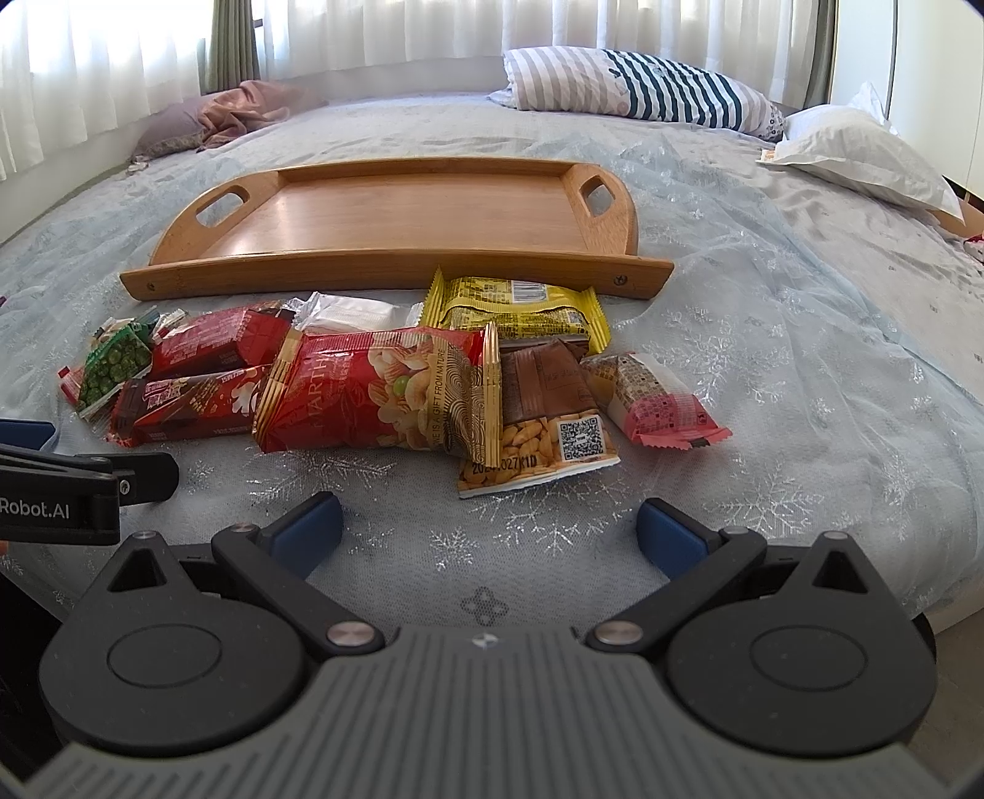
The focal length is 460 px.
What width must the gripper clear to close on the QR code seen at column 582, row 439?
1.5 centimeters
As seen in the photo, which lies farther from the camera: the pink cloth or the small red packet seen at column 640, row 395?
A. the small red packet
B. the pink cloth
B.
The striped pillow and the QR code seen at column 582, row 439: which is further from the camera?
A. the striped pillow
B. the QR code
A.
